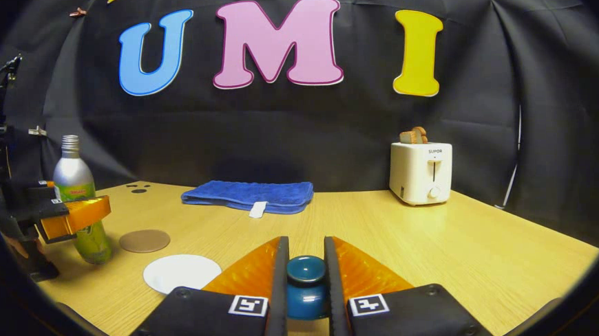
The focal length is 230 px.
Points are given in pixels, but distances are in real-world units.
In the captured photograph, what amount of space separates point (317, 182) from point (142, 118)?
2.171 feet

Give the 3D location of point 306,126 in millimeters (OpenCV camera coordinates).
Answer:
(19, -136, 631)

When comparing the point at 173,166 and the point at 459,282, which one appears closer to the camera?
the point at 459,282

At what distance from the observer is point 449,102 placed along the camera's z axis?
52.9 centimetres

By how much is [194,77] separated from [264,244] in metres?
0.642

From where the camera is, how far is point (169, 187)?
71.4 centimetres

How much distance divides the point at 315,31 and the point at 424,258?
649 mm

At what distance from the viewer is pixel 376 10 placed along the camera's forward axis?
0.458 meters

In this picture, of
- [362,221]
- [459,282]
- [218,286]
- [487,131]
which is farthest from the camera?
[487,131]

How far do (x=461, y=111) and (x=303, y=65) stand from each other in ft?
1.653

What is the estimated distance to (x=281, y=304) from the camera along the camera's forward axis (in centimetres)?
7.4

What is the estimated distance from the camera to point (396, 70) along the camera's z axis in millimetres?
533

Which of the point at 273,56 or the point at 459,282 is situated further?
the point at 273,56

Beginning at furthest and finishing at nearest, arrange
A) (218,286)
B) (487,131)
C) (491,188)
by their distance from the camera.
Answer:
(491,188) > (487,131) > (218,286)

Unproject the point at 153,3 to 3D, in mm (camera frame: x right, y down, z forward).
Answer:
(-536, -633, 430)

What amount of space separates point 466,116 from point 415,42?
29.9 centimetres

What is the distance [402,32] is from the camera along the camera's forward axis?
0.474 metres

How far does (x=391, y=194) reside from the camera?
63.0 centimetres

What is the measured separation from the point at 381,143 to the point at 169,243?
2.048ft

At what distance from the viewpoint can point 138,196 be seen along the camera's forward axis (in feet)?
1.859

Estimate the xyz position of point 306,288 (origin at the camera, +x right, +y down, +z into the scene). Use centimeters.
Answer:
(0.3, 7.4, 10.3)

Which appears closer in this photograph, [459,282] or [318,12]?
[459,282]

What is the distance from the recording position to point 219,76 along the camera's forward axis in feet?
1.868
